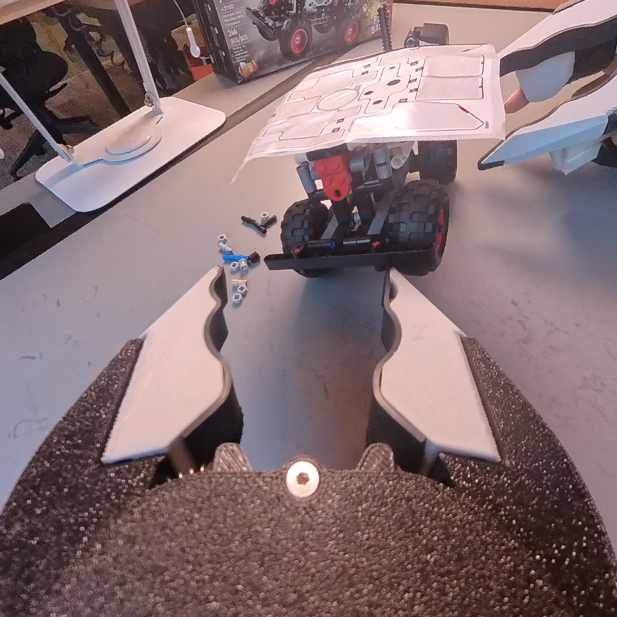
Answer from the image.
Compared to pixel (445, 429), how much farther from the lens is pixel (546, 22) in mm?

about 124 mm

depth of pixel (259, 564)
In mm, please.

about 44 mm

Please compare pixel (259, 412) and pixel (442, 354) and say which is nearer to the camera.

pixel (442, 354)

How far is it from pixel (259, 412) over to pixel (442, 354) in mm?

about 130 mm

